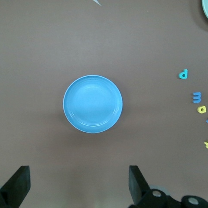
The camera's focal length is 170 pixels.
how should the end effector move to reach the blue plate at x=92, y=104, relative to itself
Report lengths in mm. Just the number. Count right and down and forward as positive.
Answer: (+18, -30, +420)
